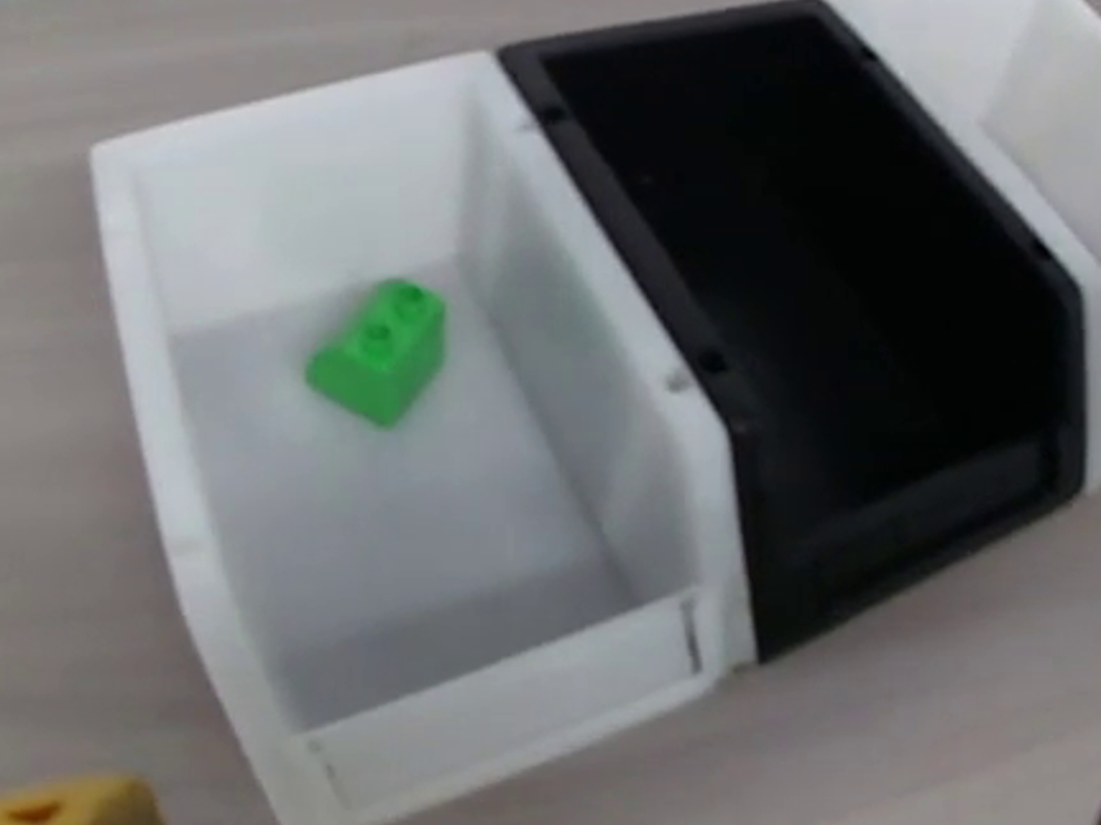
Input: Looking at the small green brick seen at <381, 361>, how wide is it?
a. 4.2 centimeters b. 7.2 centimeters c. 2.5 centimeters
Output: a
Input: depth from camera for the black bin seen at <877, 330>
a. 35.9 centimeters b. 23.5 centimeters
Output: a
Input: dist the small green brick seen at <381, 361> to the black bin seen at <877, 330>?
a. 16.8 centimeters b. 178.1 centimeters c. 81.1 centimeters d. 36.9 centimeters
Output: a
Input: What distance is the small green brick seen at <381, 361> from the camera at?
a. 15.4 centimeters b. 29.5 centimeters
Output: b
